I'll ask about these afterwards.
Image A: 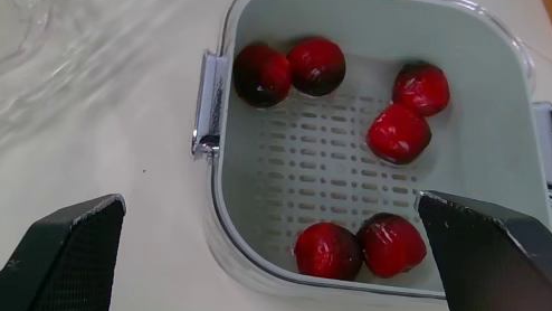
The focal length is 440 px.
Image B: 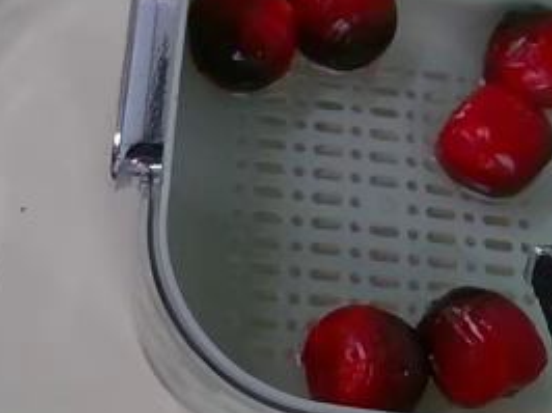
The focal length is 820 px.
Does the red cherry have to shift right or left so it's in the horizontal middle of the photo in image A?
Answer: left
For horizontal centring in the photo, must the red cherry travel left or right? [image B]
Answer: left
